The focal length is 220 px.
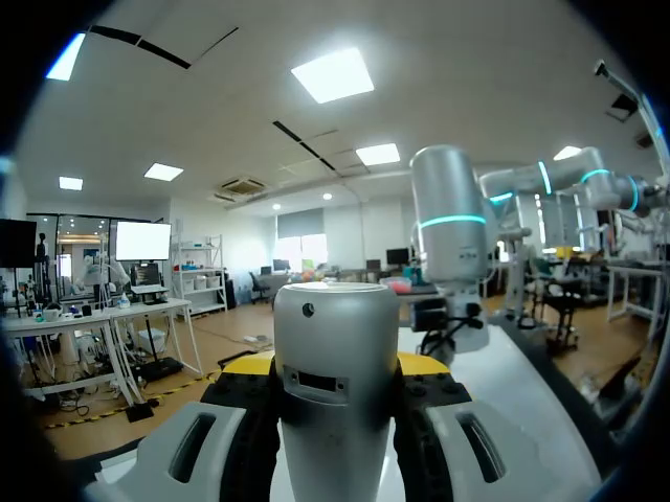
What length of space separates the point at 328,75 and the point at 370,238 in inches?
168.19

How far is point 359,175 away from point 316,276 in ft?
7.91

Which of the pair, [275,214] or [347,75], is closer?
[347,75]

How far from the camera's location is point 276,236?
6280 millimetres

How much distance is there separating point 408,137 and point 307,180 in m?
2.24

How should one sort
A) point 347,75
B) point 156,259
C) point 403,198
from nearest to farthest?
1. point 347,75
2. point 156,259
3. point 403,198

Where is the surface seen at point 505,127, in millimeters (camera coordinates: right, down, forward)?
(2201, -1764, 1944)

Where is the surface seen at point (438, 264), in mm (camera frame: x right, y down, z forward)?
(122, 7, 259)

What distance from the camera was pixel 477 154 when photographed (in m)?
2.89

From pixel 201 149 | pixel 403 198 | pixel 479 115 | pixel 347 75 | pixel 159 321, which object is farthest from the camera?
pixel 403 198

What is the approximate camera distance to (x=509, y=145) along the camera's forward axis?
7.795ft

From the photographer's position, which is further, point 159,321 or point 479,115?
point 159,321

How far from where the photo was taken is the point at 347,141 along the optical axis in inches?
109.93

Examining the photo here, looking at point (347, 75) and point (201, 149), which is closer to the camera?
point (347, 75)

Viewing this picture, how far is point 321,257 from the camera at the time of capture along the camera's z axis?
5.84 m

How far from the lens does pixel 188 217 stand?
13.532ft

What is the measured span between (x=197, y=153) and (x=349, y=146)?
7.282 ft

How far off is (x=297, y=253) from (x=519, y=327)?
5.43 metres

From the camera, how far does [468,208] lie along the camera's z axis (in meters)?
0.24

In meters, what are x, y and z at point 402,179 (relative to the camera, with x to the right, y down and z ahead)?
(1.231, -1.574, 4.075)

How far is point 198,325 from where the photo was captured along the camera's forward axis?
325.5cm

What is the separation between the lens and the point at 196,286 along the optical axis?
3.89m

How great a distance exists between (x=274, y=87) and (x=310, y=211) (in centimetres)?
440.0
